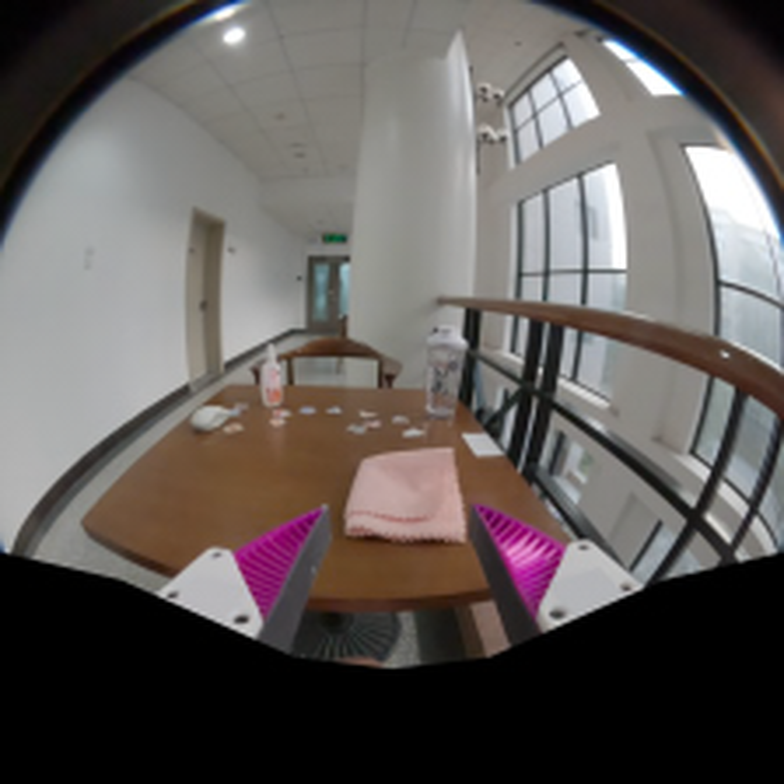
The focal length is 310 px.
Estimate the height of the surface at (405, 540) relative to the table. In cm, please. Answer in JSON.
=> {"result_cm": 0.0}
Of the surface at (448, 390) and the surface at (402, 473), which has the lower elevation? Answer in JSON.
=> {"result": "surface at (402, 473)"}
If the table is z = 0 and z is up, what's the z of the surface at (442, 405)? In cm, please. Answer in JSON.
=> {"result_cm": 3.8}
